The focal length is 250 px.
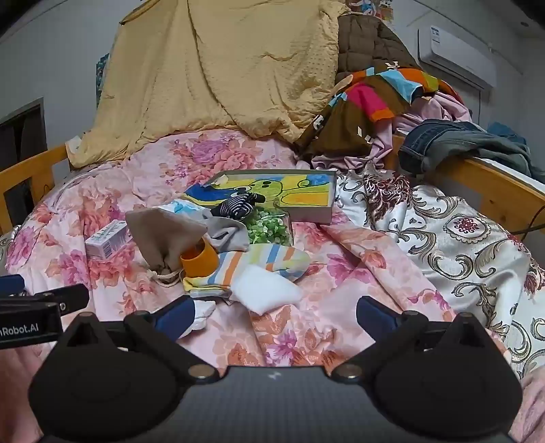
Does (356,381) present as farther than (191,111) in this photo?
No

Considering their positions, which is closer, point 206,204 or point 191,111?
point 206,204

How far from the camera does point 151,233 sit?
31.2 centimetres

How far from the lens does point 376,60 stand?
0.767 m

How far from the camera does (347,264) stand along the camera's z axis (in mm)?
401

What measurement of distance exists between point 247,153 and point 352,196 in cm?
44.4

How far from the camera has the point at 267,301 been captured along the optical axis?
28.1cm

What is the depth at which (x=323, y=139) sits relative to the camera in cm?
74.0

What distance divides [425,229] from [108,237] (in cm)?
57.9

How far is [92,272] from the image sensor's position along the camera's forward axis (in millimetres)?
330

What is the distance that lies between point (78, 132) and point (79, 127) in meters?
0.033

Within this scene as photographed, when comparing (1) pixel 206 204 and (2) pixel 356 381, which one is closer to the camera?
(2) pixel 356 381

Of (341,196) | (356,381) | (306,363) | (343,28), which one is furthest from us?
(343,28)

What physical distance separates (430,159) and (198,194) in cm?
57.0

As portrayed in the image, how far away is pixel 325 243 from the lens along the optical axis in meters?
0.468

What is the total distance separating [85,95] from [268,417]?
1.750m

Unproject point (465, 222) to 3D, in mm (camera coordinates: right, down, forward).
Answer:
(305, -24, 322)

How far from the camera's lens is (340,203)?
596mm

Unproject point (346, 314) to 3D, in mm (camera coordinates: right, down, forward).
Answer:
(90, 97, 301)

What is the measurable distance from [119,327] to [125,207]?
23.46 inches

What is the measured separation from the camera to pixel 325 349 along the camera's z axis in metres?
0.257

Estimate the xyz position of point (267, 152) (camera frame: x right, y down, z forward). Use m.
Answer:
(-0.027, -0.301, 0.874)

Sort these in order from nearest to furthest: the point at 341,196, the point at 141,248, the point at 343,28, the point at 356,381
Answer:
1. the point at 356,381
2. the point at 141,248
3. the point at 341,196
4. the point at 343,28
